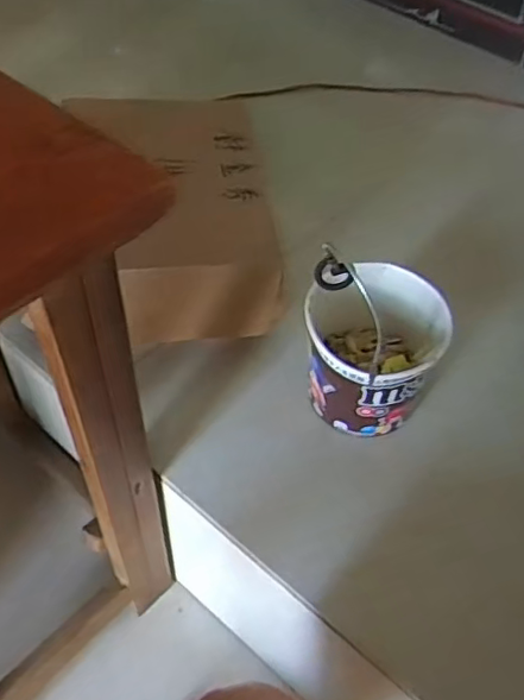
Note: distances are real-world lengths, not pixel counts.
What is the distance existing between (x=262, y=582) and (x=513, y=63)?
3.275 feet

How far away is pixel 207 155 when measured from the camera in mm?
874

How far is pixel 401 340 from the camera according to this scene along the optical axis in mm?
746

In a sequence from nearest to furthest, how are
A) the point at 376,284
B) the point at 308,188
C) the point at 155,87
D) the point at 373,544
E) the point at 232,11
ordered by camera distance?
the point at 373,544 → the point at 376,284 → the point at 308,188 → the point at 232,11 → the point at 155,87

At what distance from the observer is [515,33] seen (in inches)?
45.45

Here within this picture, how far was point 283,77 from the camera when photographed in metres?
1.582

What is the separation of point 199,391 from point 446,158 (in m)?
0.871

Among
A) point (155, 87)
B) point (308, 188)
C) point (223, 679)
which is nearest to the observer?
point (223, 679)

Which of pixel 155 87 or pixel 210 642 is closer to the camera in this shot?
pixel 210 642

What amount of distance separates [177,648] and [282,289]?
0.463m

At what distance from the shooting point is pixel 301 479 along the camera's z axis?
73.8 centimetres

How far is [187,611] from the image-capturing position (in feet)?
2.790

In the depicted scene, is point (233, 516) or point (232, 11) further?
point (232, 11)

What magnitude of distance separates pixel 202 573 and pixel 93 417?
0.341 metres

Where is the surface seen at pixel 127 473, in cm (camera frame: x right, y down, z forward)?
(-12.3, 11.4, 62.9)

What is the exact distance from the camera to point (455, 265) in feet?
3.581

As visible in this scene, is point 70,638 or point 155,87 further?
point 155,87

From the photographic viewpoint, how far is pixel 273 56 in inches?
62.12

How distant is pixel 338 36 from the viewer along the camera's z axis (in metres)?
1.452

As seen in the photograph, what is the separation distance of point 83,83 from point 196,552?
1564 millimetres

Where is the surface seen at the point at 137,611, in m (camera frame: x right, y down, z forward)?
(-0.154, 0.323, 0.845)

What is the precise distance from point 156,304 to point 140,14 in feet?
4.212

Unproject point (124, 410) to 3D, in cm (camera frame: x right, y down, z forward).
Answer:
(-11.4, 5.1, 57.2)
